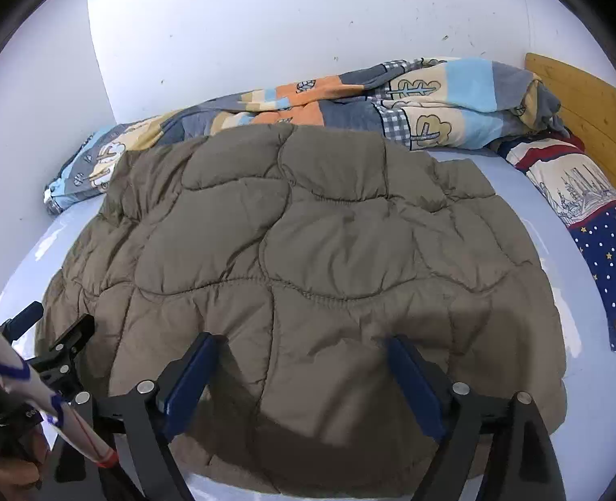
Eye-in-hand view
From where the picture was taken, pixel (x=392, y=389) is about 4 inches away.
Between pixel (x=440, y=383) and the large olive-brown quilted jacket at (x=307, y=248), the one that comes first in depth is pixel (x=440, y=383).
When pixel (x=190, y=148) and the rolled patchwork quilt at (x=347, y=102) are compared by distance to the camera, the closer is pixel (x=190, y=148).
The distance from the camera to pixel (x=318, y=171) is 7 inches.
